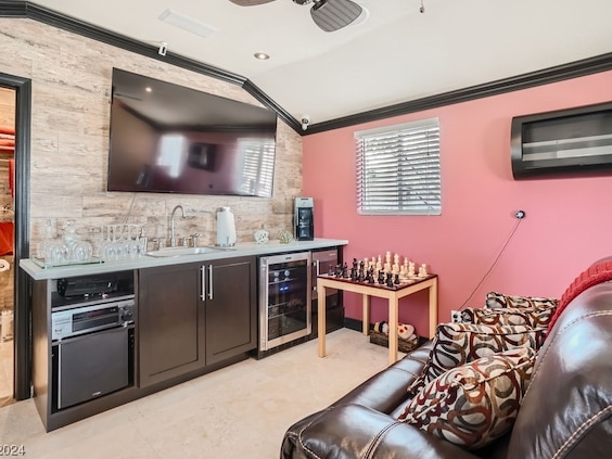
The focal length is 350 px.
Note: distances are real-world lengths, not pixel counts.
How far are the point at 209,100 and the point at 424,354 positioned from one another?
2.74m

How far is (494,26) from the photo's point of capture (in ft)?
7.72

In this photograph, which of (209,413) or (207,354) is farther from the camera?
(207,354)

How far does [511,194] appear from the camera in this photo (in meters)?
2.81

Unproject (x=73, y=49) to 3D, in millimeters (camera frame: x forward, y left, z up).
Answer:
(2628, 1724, 1335)

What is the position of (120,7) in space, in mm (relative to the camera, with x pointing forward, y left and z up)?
(2456, 1283, 1544)

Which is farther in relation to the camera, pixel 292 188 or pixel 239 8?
pixel 292 188

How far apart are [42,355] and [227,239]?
160cm

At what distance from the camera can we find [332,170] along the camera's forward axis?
4076 millimetres

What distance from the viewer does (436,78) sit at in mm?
2977

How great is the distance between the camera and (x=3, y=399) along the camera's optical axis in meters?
2.48

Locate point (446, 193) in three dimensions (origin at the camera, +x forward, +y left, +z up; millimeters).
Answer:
(3180, -1279, 326)

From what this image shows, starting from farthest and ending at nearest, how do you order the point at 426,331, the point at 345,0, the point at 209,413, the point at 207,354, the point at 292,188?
the point at 292,188, the point at 426,331, the point at 207,354, the point at 209,413, the point at 345,0

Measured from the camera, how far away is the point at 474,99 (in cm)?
298

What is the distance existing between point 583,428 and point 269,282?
2779 mm

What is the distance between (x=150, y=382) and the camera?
249 cm

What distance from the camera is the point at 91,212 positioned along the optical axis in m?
2.75

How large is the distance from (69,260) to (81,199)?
633mm

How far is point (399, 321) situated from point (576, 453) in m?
3.04

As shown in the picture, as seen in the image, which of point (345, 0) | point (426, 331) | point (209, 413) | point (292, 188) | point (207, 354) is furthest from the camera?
point (292, 188)

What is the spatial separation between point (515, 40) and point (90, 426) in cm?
375

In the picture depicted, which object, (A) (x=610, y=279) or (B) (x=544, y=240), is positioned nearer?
(A) (x=610, y=279)

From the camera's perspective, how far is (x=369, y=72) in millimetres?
3103
